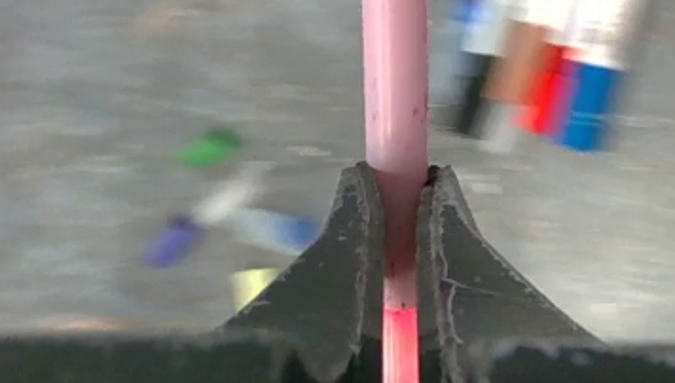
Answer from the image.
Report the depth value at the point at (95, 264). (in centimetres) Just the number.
48.4
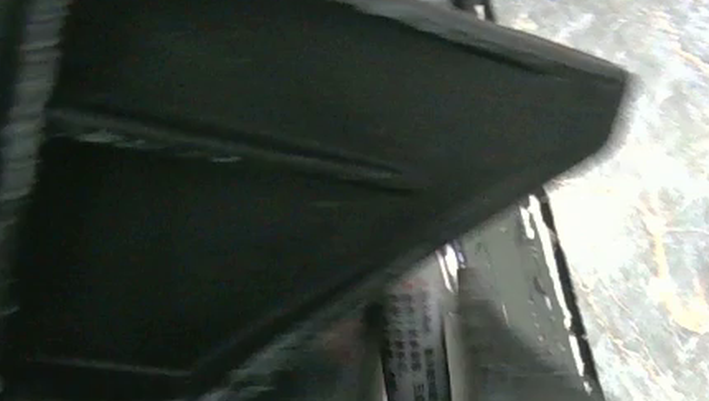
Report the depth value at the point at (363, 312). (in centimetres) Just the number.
11.4
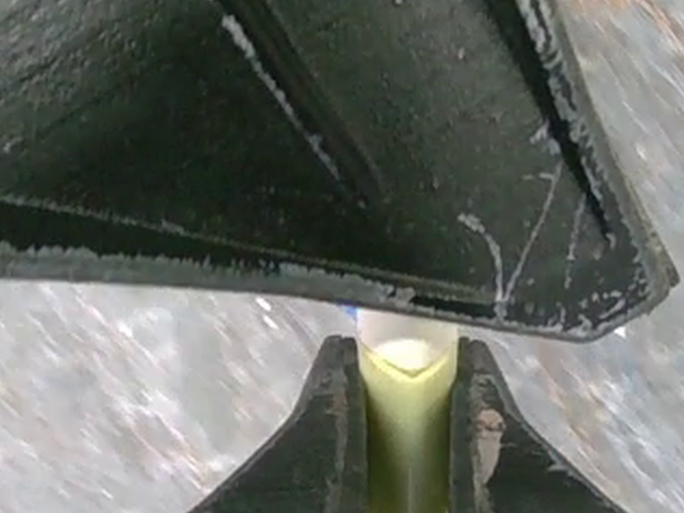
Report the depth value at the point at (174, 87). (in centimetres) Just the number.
8.2
